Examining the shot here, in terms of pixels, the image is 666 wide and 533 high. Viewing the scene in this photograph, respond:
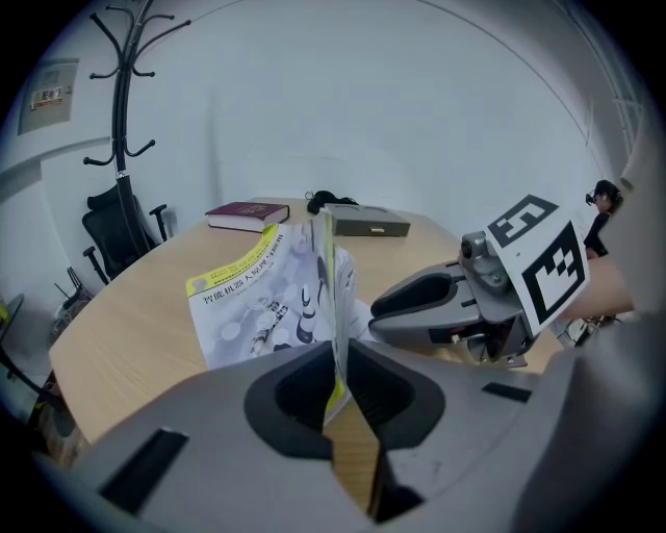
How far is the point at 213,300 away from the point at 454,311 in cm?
26.1

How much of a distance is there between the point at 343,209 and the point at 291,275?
0.319 m

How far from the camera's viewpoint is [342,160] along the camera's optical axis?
688 millimetres

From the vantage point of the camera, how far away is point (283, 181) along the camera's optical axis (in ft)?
2.449

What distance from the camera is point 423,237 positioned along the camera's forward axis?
1.604 feet

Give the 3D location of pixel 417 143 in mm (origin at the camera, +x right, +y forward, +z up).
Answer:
(407, 612, 608)

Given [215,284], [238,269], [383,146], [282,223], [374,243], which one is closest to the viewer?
[215,284]

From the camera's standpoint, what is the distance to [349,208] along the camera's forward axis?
492 mm

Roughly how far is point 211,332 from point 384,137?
91.3cm

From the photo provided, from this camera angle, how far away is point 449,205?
0.774m

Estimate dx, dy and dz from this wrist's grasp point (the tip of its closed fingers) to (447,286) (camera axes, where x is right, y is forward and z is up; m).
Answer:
(0.106, 0.029, 0.031)

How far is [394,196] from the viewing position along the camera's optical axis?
0.774 metres

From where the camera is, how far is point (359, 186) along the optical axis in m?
0.758

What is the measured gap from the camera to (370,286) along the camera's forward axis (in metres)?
0.252

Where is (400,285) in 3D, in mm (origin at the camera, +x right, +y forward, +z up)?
(76, 179, -25)

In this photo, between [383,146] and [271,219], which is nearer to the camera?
[271,219]

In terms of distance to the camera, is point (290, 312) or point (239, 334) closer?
point (239, 334)

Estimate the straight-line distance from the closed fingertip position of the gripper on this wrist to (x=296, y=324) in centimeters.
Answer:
7.3

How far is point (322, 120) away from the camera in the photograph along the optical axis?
22.83 inches

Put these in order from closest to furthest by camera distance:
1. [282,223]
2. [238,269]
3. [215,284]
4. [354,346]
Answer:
1. [354,346]
2. [215,284]
3. [238,269]
4. [282,223]

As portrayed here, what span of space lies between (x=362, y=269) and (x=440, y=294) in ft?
0.514

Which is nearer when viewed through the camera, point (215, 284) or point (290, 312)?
point (290, 312)

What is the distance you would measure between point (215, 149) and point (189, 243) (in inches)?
28.61

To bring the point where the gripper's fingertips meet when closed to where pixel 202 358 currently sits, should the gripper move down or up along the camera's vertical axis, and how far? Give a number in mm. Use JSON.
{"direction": "down", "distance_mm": 45}

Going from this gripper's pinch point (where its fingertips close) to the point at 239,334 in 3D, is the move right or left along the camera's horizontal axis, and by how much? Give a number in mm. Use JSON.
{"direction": "left", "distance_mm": 109}

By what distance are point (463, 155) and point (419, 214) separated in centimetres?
43.3

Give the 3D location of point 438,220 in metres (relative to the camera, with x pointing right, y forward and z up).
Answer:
(0.619, 0.830, 0.271)
